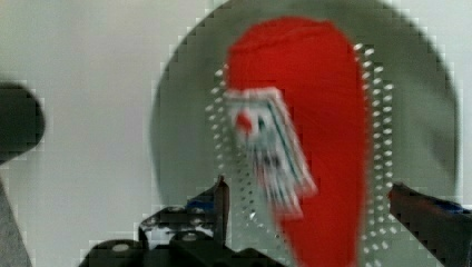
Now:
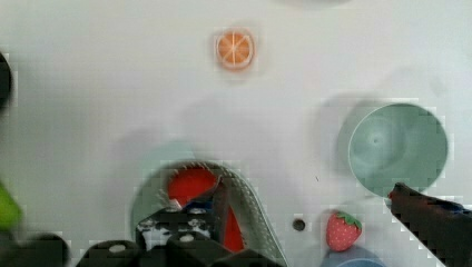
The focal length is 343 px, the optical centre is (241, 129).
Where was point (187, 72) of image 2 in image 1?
out of view
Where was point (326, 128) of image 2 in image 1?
out of view
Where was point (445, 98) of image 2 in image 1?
out of view
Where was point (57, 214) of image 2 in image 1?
out of view
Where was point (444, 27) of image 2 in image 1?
out of view
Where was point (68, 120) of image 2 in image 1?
out of view
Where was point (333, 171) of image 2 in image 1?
out of view
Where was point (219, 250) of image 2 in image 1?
on the gripper
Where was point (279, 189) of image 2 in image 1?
out of view
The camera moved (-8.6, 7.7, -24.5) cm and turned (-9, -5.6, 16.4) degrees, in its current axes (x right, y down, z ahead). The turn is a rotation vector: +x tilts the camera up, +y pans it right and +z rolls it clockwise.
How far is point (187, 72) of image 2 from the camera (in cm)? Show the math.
Same point in image 1: out of view, so can't triangulate
Depth: about 47.2 cm
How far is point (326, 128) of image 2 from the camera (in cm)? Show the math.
Same point in image 1: out of view, so can't triangulate
Depth: about 47.5 cm
